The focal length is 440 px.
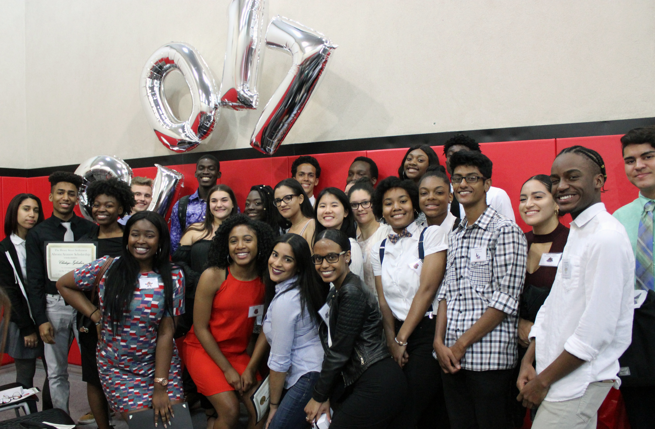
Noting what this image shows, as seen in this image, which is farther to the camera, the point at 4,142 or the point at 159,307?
the point at 4,142

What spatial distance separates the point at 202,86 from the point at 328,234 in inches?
108

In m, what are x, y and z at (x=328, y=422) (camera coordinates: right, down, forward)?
(0.00, 0.95, 2.02)

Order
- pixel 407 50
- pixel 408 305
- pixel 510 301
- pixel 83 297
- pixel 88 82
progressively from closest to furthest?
pixel 510 301
pixel 408 305
pixel 83 297
pixel 407 50
pixel 88 82

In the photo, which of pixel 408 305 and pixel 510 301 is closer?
pixel 510 301

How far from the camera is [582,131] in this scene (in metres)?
3.07

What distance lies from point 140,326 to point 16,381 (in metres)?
2.46

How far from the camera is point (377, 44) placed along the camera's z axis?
387 centimetres

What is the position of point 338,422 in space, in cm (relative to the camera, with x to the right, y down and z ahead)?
(5, 91, 194)

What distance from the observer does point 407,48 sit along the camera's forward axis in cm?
373

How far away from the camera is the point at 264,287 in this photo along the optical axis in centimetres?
251

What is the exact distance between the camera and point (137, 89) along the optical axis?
5.32m

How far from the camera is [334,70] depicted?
13.5ft

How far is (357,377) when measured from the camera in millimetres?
1975

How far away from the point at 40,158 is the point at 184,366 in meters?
4.21

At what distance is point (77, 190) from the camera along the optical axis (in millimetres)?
3539

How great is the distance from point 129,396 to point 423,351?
154 centimetres

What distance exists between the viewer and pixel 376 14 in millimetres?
3867

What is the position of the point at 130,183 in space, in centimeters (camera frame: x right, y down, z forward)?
(-196, -31, 438)

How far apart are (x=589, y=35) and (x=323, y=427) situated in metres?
3.10

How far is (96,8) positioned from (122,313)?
4.86 m

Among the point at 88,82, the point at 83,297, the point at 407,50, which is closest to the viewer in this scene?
the point at 83,297

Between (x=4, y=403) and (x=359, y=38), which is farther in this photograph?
(x=359, y=38)
